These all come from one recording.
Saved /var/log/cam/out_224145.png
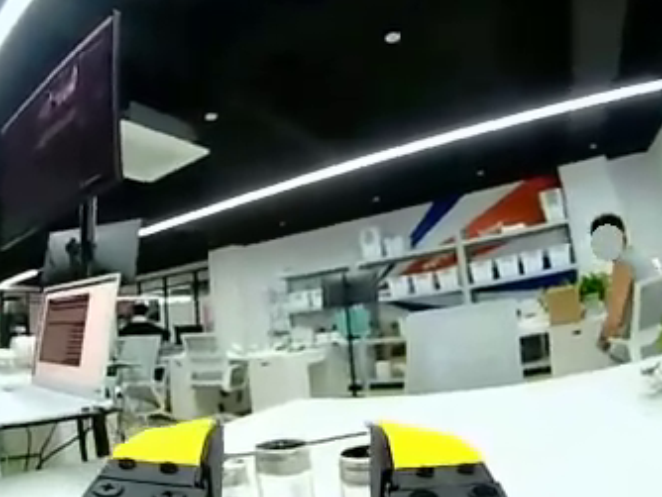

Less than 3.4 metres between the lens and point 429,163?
no

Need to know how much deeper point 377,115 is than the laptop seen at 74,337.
about 3.08 metres

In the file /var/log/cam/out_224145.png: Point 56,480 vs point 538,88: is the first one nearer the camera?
yes

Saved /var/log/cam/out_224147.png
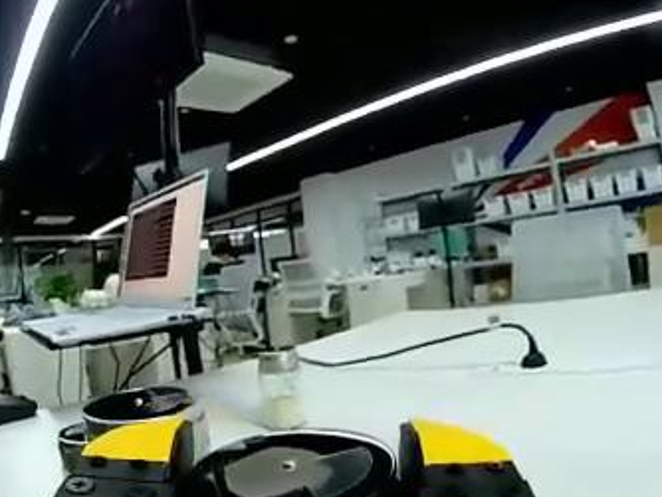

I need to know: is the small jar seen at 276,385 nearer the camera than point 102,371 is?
yes

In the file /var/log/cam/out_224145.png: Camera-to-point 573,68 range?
about 3.13 metres

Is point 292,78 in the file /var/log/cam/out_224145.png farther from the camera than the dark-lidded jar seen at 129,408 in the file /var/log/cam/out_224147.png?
yes

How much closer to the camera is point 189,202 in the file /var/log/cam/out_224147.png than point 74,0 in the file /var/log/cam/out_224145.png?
1.09 metres

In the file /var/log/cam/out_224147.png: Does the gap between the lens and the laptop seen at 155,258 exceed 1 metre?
no

